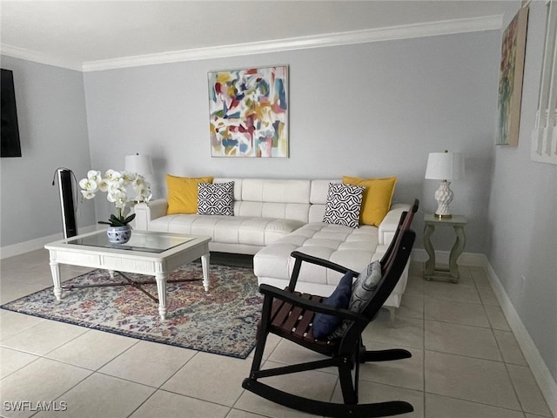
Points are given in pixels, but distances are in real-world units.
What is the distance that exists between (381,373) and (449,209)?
2281 mm

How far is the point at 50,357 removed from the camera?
2227 mm

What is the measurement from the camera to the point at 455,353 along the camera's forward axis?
7.29 feet

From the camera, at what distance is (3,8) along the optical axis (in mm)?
3039

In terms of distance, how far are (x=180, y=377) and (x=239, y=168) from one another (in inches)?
118

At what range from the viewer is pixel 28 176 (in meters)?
4.54

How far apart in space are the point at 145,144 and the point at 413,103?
135 inches

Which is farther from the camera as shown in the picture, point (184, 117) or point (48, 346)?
point (184, 117)

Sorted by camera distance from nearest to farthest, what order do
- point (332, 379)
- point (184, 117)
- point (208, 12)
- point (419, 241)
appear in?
point (332, 379)
point (208, 12)
point (419, 241)
point (184, 117)

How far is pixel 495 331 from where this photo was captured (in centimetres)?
247

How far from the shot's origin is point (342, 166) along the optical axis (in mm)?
4176

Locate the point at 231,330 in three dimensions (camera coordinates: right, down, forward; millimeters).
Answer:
(-321, 821, 2514)

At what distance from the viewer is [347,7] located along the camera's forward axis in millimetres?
3154

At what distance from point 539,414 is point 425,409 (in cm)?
51

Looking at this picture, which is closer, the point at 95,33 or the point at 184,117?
the point at 95,33

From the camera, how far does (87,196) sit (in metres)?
2.86

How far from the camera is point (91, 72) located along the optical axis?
5.18 metres

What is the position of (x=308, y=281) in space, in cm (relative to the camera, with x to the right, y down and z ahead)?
(22, 52, 267)

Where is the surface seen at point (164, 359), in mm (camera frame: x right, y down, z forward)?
(-670, 886, 2193)

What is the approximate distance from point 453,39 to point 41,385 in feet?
14.0

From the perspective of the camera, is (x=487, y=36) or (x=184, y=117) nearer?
(x=487, y=36)

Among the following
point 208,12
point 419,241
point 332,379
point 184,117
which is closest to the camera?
point 332,379

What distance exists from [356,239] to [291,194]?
1176 millimetres
